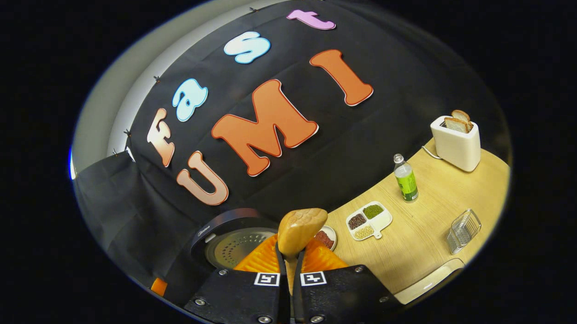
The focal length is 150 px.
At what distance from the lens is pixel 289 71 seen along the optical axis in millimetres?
475

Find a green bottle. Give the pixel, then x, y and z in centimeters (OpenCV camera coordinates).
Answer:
(405, 177), at (34.9, 4.9, 33.4)

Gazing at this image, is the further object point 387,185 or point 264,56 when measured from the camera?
point 387,185

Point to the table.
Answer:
(420, 241)

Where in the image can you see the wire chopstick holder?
[463, 229]

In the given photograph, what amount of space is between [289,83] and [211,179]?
1.990 feet

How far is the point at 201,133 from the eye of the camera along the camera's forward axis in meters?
0.57

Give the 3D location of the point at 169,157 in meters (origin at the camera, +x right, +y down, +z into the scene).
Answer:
(-0.683, -0.035, 0.635)

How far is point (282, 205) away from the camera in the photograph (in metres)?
0.68

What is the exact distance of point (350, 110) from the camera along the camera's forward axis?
1.704ft

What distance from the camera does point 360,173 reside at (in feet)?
1.99

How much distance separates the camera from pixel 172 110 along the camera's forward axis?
0.55 meters

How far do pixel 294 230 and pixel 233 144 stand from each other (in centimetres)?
55.0

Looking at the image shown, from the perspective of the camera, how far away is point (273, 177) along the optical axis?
626 millimetres

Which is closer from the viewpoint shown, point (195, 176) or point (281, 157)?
point (281, 157)

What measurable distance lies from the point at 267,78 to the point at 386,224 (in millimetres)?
738

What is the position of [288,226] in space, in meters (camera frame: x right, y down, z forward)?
(0.000, 0.052, 0.095)

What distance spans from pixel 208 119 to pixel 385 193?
0.84 metres

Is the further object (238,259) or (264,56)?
(264,56)

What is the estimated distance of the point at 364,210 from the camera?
49.5cm
